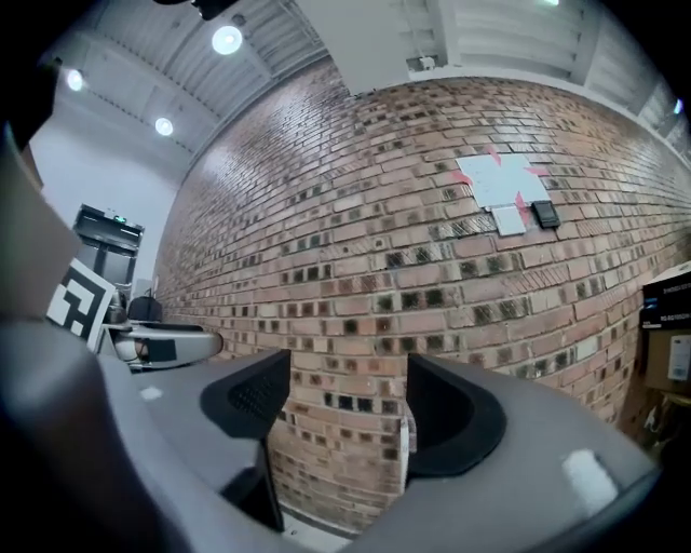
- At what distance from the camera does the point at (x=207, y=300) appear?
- Around 0.867 m.
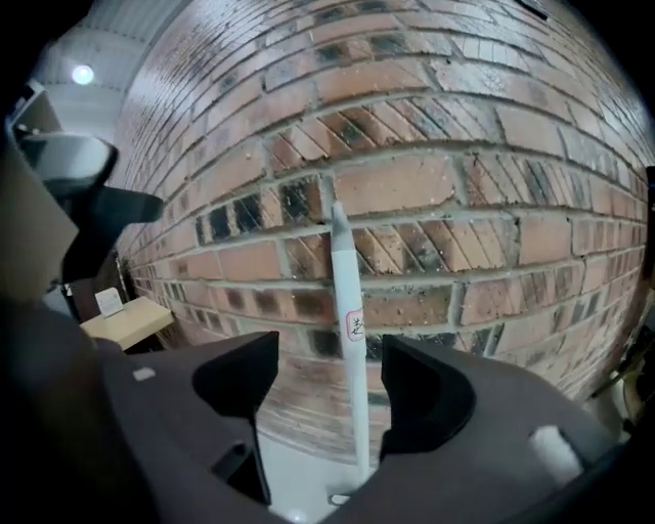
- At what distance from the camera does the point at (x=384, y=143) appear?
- Around 0.114 m.
